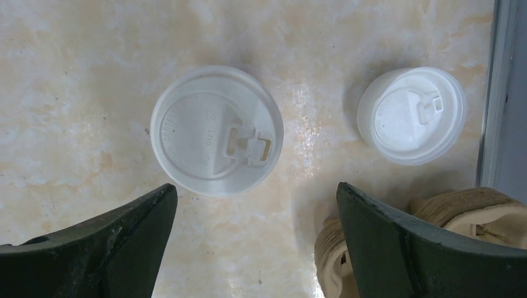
> Does the white lid seen at <216, 125> lie left or right of the jaws?
left
> Tell me the along-axis distance from the gripper's tips to the white lid seen at <216, 125>. (in cm) No need to be exact.
~4 centimeters
